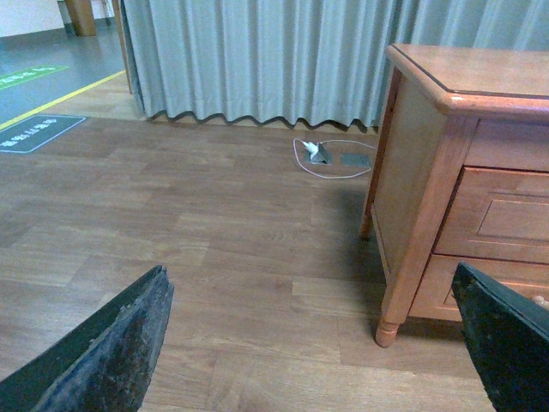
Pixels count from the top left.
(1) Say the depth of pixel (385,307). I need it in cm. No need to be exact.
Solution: 65 cm
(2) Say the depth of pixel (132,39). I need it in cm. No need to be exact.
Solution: 159 cm
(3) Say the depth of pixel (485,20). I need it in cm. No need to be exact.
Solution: 145 cm
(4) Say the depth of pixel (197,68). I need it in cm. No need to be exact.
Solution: 167 cm
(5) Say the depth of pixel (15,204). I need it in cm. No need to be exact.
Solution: 112 cm
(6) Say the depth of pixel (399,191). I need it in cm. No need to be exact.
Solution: 64 cm
